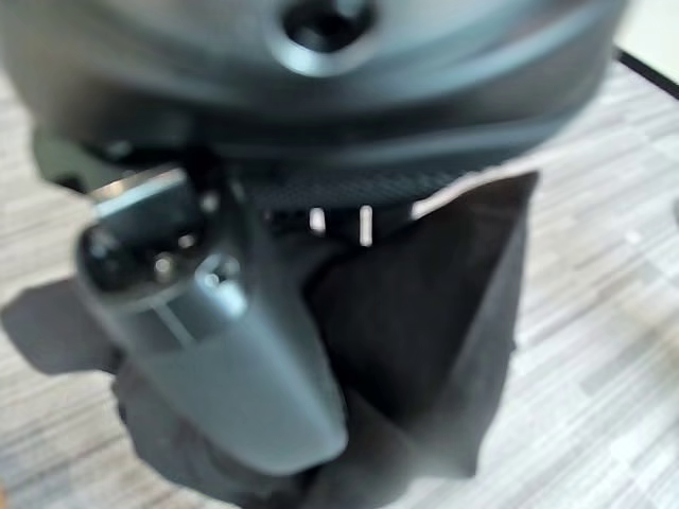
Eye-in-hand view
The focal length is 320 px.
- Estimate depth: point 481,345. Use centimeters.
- Point 481,345 sits about 10.9 cm away.
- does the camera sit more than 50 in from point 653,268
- Nope.
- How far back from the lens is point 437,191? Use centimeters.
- 7.5 cm, roughly.
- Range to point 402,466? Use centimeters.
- About 11.6 cm from the camera.
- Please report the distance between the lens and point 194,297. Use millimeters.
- About 53 mm from the camera.
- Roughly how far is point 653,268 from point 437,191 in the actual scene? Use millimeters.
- Somewhere around 1053 mm.
